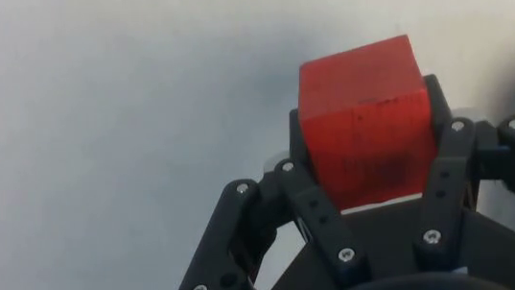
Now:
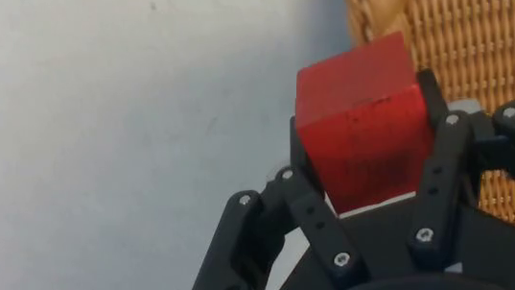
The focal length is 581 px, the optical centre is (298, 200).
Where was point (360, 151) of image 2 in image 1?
moved
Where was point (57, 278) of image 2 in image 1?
out of view
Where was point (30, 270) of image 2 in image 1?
out of view
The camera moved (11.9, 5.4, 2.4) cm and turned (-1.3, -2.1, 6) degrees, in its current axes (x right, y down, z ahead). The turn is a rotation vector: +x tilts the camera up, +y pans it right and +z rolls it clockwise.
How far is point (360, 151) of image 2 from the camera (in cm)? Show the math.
Same point in image 1: it moved, so can't triangulate
Depth by eye ~ 19.7 cm
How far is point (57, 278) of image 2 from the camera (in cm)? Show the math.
Same point in image 1: out of view, so can't triangulate
Depth by eye ~ 47.7 cm
